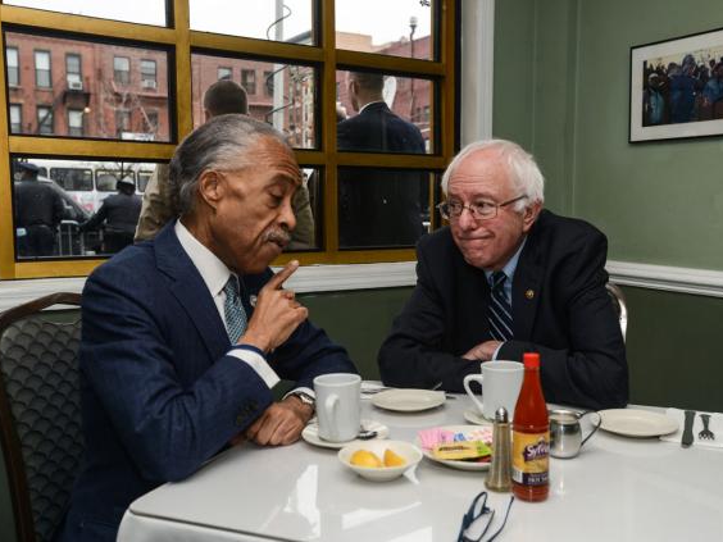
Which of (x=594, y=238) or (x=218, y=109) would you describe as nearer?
(x=594, y=238)

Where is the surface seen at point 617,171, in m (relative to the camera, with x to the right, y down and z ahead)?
(1.16, -0.45, 2.94)

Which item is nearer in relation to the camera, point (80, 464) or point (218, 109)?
point (80, 464)

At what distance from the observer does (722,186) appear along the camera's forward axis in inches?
98.5

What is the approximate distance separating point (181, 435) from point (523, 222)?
1.19m

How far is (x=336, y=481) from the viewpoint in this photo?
1051 mm

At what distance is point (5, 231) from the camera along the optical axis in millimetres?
2211

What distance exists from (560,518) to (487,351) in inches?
31.9

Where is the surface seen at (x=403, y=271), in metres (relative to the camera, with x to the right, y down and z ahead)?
(0.19, 0.00, 2.95)

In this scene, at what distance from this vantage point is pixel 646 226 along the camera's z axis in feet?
9.22

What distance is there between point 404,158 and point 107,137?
4.11 feet

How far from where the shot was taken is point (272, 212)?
4.69ft

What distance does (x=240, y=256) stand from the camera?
144cm

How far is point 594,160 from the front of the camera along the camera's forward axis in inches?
120

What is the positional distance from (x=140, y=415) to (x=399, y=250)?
2.04 m

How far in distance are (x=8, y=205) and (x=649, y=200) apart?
2.48 meters

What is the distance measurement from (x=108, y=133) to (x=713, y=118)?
229 cm

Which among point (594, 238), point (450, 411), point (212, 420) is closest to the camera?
point (212, 420)

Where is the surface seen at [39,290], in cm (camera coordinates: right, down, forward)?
(-107, 6, 221)

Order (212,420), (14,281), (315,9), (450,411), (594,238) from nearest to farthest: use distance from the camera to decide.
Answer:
(212,420) < (450,411) < (594,238) < (14,281) < (315,9)

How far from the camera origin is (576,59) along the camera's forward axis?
310 cm

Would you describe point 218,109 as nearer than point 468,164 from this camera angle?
No

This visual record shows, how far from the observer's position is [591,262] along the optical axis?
5.92 ft
